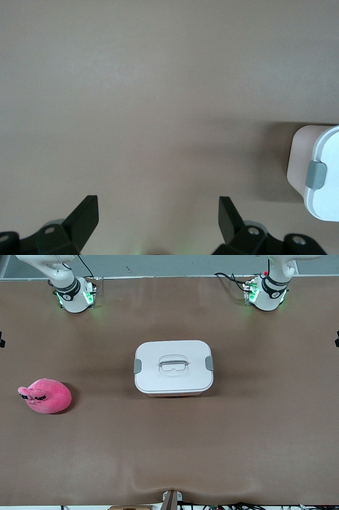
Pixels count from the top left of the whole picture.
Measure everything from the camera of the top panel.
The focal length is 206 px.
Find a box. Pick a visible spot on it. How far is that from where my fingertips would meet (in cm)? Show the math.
Where the fingertips would meet: at (158, 207), depth ≈ 16.4 cm
Box: at (300, 158), depth ≈ 54.2 cm
Forward = object depth - fingertip depth = 54.2 - 16.4 = 37.8 cm
Right of the fingertips ≈ 35.3 cm
Down from the fingertips ≈ 1.6 cm
Total distance = √(forward² + right² + down²) = √(37.8² + 35.3² + 1.6²) = 51.7 cm
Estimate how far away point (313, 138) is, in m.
0.491
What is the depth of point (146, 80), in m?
0.585
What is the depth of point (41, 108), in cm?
60.0
